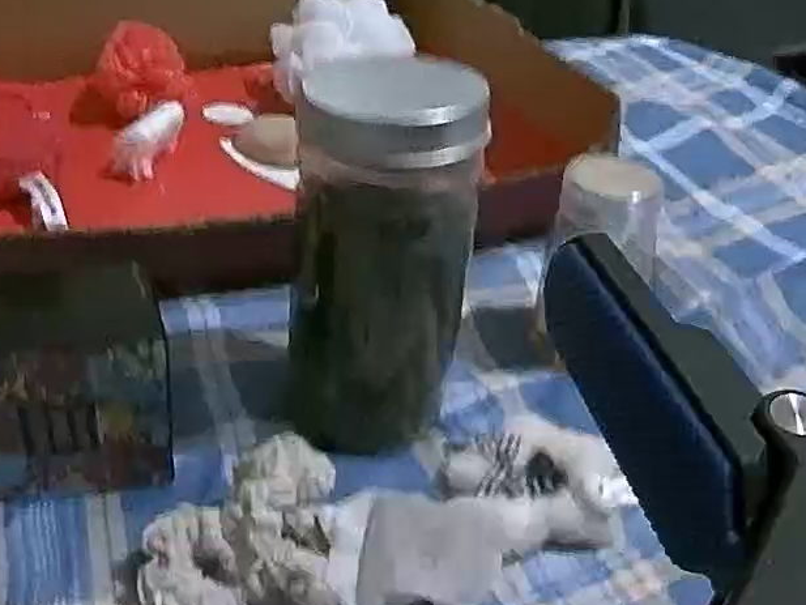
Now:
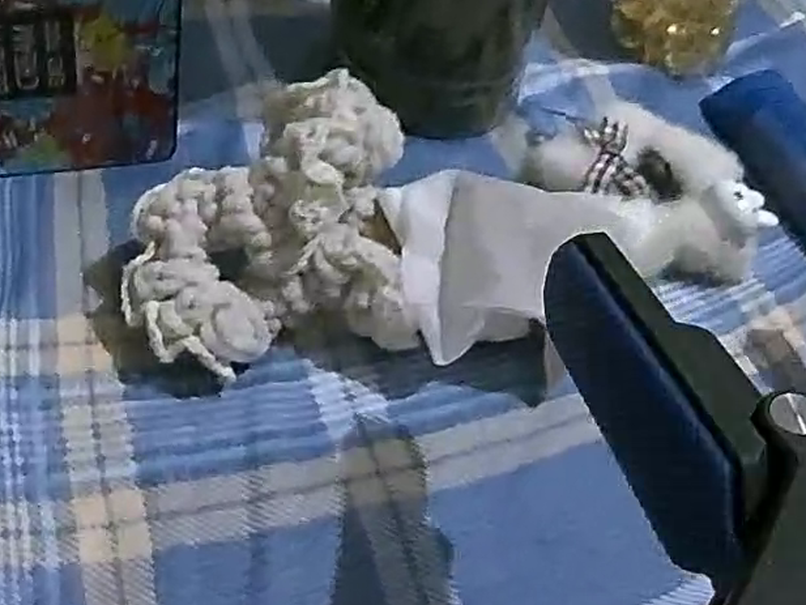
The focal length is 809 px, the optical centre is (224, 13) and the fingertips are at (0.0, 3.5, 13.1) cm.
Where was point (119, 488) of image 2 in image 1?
out of view
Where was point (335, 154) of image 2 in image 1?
[275, 503]
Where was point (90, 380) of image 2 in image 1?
out of view
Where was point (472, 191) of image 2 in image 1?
[384, 509]
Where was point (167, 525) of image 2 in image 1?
out of view
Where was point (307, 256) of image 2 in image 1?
[260, 563]
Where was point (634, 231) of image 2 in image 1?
[513, 524]
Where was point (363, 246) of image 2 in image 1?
[299, 555]
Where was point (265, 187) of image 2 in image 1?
[229, 523]
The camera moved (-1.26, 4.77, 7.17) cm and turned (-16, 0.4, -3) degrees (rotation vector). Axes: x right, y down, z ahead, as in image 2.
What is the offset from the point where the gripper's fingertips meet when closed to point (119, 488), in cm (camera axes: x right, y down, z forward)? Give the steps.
Match in image 1: out of view, so can't triangulate
Estimated depth ≈ 11.8 cm
Right of the camera ≈ -1.8 cm
Down from the camera ≈ 8.0 cm
Offset = (right, down, depth) - fingertips = (-1.8, 8.0, 11.8) - (0.0, 3.5, 13.1) = (-1.8, 4.5, -1.3) cm
Between the fingers? no
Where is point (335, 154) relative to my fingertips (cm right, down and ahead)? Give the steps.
Match in image 1: (275, 503)
Lens distortion: large, but it has little effect on this depth
With the camera's turn undone = (275, 503) rotated by (16, -0.4, 3) degrees = (247, 234)
Disparity in x = 247 - 335 = -88 px
Pixels from centre = 247 - 224 = 23 px
Depth = (focal length * move right - pixels from centre * move ahead) / disparity = (809 * (-1.26) - 23 * 7.17) / (-88) = (-1019.34 - 164.91) / (-88) = -1184.25 / (-88) = 13.5 cm
Right of the camera = (x - centre x) * depth / focal length = (335 - 224) * 13.5 / 809 = 1.9 cm
Down from the camera = (y - centre y) * depth / focal length = (154 - 13) * 13.5 / 809 = 2.4 cm
Offset = (right, down, depth) - fingertips = (1.9, 2.4, 13.5) - (0.0, 3.5, 13.1) = (1.9, -1.1, 0.4) cm
Between the fingers? maybe
